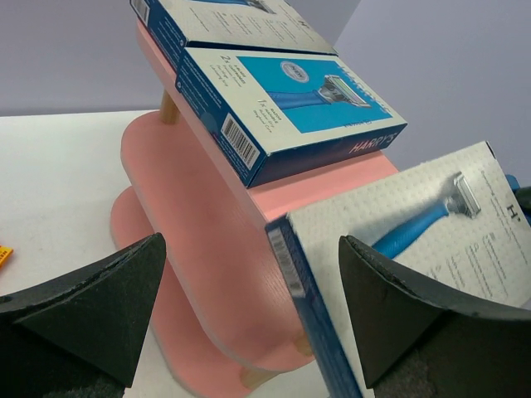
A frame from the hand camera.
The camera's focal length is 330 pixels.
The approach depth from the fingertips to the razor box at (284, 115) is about 0.116 m.
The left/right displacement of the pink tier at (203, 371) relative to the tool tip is 0.079 m to the left.
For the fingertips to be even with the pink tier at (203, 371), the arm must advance 0.021 m.
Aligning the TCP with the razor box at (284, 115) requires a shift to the right.
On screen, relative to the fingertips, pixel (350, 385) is lower.
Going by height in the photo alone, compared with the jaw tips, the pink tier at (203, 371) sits lower.
